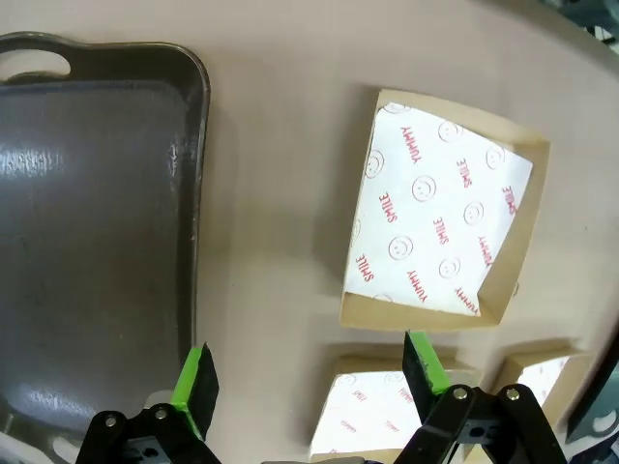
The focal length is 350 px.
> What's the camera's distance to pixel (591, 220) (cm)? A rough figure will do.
roughly 25 centimetres
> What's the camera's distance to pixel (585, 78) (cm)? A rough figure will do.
roughly 21 centimetres
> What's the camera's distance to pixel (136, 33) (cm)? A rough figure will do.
roughly 18 centimetres
